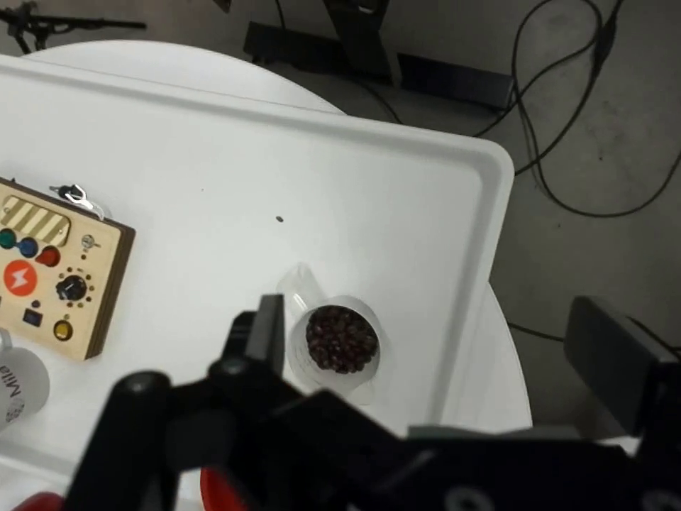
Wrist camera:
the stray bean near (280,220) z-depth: 53.3 cm
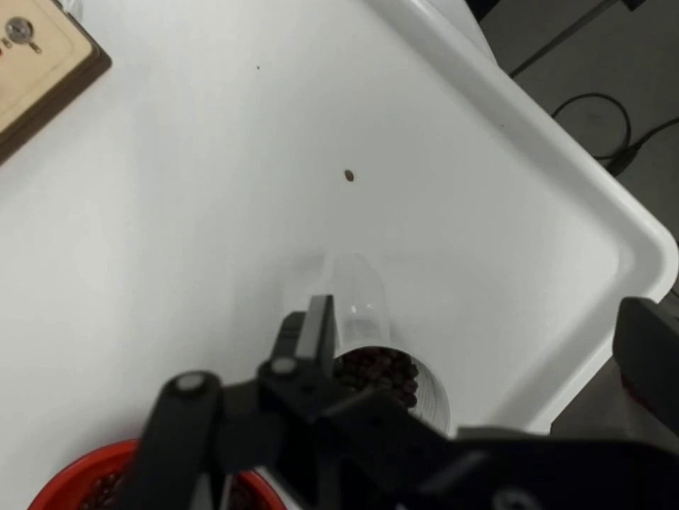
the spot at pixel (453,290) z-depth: 35.2 cm
